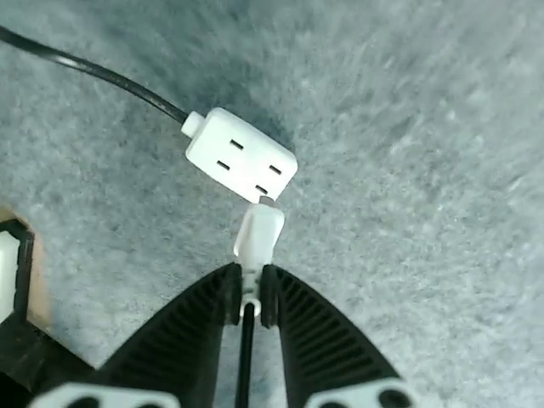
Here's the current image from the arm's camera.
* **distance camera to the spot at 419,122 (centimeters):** 20
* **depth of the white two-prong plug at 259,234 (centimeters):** 13
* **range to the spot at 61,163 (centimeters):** 20
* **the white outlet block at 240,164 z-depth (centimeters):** 18
